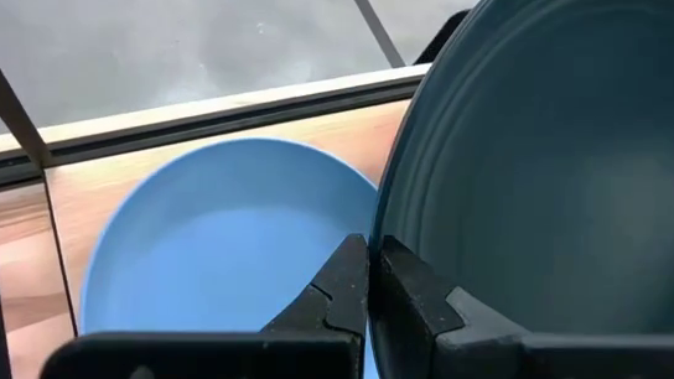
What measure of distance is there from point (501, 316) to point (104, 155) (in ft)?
0.991

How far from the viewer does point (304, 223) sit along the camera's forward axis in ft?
0.879

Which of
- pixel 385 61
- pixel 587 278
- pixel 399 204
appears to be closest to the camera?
pixel 399 204

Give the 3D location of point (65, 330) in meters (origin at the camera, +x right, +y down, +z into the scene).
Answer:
(-0.174, 0.090, 0.256)

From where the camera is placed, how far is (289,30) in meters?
1.606

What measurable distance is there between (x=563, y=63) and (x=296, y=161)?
6.89 inches

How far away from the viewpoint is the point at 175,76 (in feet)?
4.391

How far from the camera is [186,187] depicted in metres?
0.235

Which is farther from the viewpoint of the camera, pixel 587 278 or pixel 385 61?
pixel 385 61

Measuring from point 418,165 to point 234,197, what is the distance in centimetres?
16.1

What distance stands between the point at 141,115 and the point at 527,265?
0.981ft

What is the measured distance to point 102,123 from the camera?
30.9cm

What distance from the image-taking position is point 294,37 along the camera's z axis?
159.7cm

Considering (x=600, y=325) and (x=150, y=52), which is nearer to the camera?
(x=600, y=325)

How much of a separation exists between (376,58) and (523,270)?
1682mm

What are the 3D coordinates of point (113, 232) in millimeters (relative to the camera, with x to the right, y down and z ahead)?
(-123, 23, 221)

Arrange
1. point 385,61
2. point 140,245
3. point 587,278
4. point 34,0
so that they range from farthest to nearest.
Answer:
1. point 385,61
2. point 34,0
3. point 140,245
4. point 587,278

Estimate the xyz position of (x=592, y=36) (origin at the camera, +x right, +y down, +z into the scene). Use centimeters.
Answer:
(7.8, -4.7, 12.0)

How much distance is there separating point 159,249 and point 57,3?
1482 mm

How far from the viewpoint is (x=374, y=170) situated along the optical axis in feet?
1.094

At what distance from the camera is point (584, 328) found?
0.467 feet

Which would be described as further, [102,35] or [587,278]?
[102,35]

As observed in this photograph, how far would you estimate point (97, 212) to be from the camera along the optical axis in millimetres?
268
